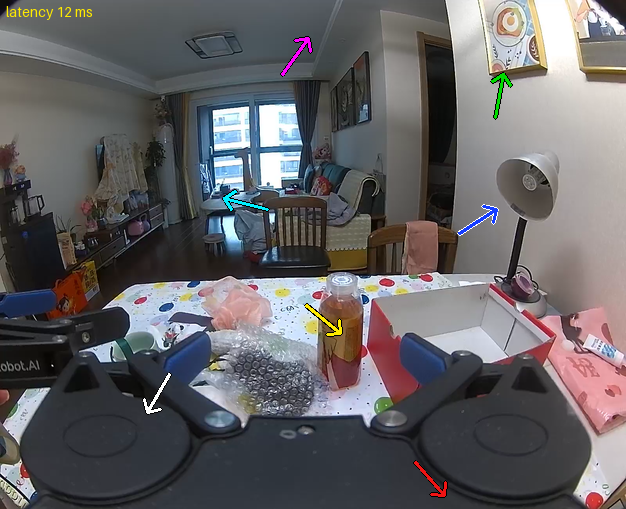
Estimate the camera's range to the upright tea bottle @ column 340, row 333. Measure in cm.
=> around 39.4cm
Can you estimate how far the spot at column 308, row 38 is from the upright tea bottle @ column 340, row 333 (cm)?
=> around 362.1cm
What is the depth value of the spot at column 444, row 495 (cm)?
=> around 3.4cm
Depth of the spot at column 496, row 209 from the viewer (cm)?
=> around 90.9cm
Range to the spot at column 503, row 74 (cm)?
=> around 67.0cm
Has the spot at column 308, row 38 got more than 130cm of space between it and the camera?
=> yep
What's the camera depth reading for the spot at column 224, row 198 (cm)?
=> around 389.8cm
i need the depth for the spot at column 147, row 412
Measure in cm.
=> around 5.2cm
